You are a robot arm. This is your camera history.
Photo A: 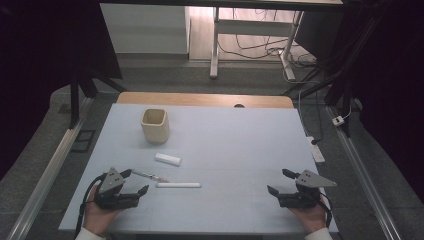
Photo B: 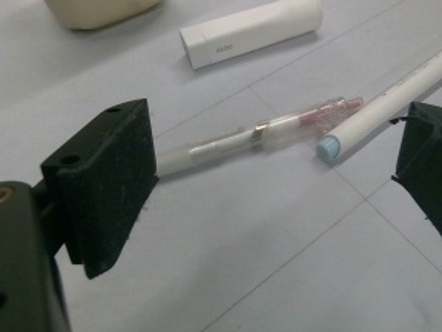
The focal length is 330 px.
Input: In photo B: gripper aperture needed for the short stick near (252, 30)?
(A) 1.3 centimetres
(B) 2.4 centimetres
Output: B
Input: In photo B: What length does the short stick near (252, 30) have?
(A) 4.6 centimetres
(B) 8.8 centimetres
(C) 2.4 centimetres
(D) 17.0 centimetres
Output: B
